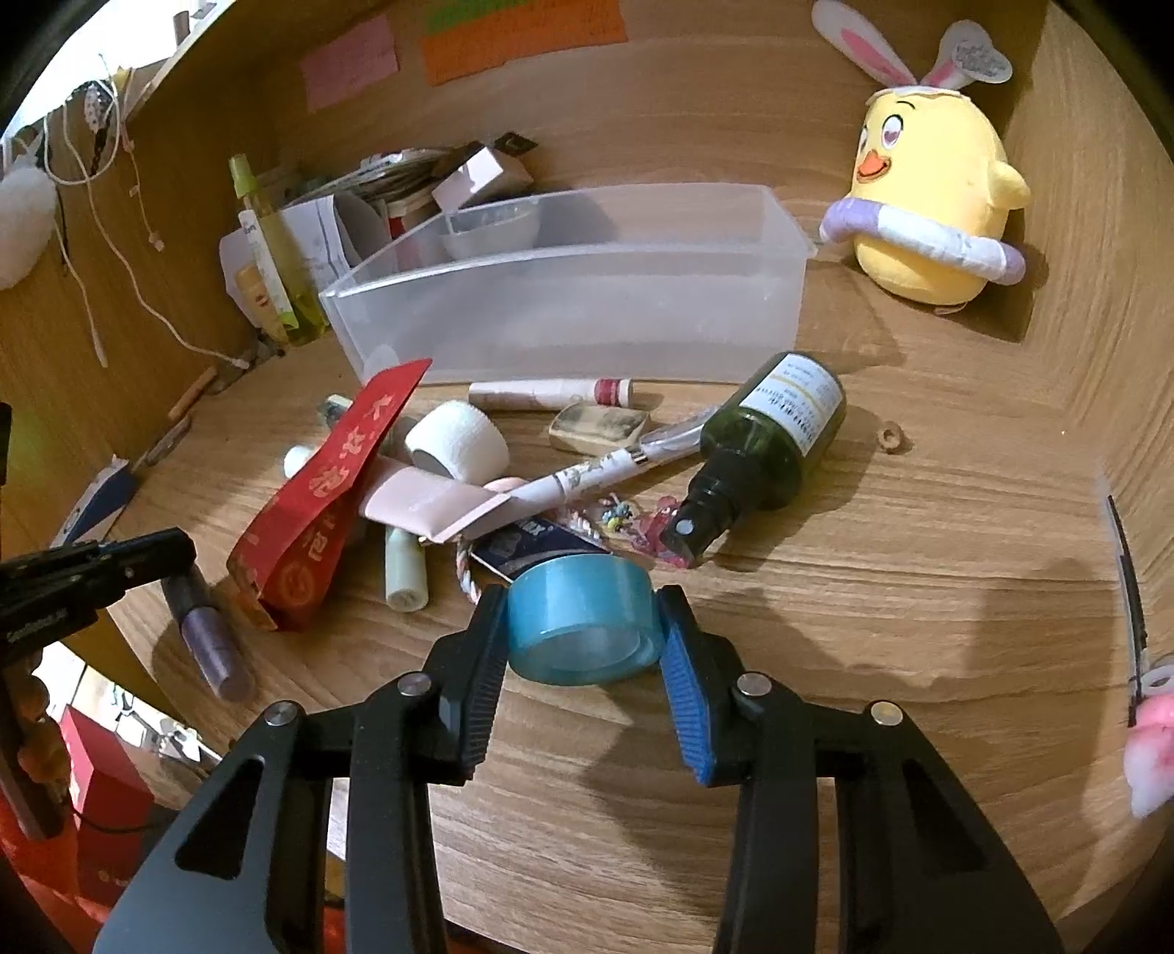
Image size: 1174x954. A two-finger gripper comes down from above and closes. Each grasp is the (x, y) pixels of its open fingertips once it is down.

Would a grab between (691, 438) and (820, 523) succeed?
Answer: Yes

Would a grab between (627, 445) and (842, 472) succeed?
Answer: No

